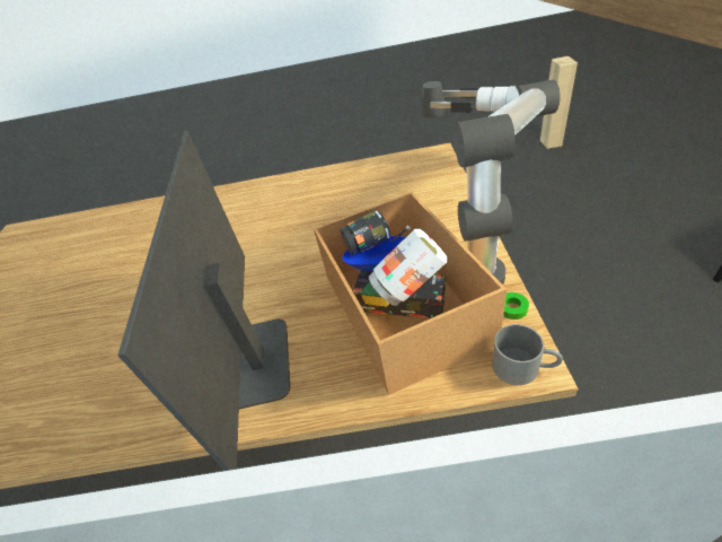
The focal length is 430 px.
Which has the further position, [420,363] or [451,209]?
[451,209]

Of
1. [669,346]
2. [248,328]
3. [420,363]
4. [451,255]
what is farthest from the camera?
[669,346]

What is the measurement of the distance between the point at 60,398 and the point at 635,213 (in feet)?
8.363

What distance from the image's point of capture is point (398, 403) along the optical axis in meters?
0.848

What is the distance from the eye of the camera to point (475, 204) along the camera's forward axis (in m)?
0.882

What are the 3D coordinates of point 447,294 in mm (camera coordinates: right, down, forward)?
(206, 55, 1028)

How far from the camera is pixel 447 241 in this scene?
952 mm

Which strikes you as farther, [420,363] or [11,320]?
[11,320]

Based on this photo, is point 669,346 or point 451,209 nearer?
point 451,209

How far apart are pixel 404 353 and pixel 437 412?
0.140 m

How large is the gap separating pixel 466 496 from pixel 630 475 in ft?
0.430

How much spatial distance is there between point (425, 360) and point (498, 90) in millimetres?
779

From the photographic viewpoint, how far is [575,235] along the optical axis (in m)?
2.214

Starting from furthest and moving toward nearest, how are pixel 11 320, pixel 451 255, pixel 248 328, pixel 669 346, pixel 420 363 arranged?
pixel 669 346
pixel 11 320
pixel 451 255
pixel 248 328
pixel 420 363

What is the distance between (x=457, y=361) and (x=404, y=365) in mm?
135

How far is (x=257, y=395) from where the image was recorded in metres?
0.898

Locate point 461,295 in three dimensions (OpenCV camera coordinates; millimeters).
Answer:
(232, 56, 989)

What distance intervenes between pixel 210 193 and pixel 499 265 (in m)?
0.680

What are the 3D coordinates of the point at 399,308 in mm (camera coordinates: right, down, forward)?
(89, 86, 985)

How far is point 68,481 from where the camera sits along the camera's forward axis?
1671 mm

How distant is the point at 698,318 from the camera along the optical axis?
1761mm

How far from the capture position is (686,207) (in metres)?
2.239

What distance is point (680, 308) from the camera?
1808mm
